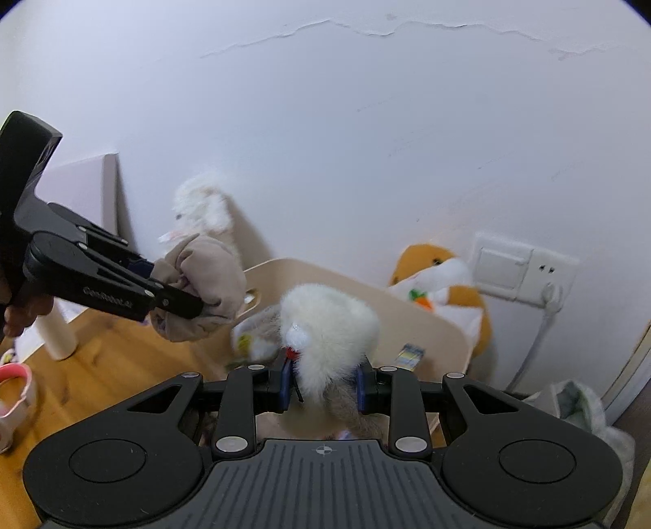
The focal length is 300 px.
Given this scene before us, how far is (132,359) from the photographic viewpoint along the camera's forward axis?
1.369 ft

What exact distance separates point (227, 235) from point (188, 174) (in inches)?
6.53

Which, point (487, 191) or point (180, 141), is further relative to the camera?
point (180, 141)

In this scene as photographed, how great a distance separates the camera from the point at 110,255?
203 mm

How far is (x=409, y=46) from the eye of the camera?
0.948 feet

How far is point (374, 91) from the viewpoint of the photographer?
34.1 centimetres

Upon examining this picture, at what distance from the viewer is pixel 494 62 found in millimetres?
255

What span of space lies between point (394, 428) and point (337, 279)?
342 millimetres

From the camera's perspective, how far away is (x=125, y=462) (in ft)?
0.143

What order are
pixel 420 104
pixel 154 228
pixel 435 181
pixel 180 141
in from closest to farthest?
pixel 420 104, pixel 435 181, pixel 180 141, pixel 154 228

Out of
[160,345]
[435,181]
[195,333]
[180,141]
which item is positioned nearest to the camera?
[195,333]

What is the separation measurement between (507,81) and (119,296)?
0.446 meters

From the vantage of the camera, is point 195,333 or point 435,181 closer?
point 195,333

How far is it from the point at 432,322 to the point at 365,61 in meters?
0.346

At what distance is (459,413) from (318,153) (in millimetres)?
420

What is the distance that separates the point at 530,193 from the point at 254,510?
432 millimetres

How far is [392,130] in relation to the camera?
0.361 m

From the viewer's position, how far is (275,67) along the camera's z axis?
0.369 metres

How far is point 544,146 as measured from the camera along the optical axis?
0.281 m

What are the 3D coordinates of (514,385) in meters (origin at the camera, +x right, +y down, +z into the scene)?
(0.351, 0.181, 0.451)

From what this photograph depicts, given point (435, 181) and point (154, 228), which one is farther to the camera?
point (154, 228)

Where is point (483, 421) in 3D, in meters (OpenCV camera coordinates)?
(0.039, 0.033, 0.060)

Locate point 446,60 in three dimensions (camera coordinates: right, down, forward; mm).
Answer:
(157, -282, 281)
